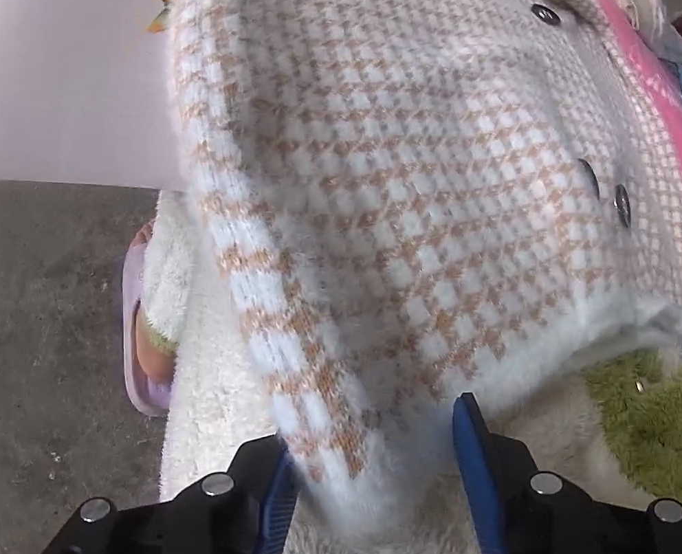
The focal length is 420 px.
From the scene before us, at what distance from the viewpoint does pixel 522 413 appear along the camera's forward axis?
0.130 m

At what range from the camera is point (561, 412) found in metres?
0.135

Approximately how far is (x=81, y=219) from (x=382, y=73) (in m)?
0.586

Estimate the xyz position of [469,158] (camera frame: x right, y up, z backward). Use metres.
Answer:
(0.050, 0.048, -0.159)

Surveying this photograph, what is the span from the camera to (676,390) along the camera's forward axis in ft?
0.430

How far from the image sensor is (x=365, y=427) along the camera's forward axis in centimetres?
9.6

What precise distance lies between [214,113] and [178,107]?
13 mm

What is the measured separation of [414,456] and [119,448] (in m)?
0.525

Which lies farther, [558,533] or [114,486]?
[114,486]

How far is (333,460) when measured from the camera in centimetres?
9.0

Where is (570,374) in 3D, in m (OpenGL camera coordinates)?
(0.088, -0.037, -0.142)

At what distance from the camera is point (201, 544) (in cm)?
5.9

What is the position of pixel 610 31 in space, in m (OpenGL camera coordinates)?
(0.289, 0.283, -0.341)

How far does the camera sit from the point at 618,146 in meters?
0.219

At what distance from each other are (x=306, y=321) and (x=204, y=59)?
0.279 feet

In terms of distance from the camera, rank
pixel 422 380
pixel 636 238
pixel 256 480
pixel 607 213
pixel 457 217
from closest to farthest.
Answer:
1. pixel 256 480
2. pixel 422 380
3. pixel 457 217
4. pixel 607 213
5. pixel 636 238

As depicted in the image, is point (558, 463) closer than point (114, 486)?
Yes

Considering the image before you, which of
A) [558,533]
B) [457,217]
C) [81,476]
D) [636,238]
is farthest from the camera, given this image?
[81,476]

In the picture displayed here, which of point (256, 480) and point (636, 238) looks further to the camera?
point (636, 238)

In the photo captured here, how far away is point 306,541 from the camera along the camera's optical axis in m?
0.105

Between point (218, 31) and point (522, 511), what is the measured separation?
154mm

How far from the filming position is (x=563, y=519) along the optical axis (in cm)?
5.8

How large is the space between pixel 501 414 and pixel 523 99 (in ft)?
0.485
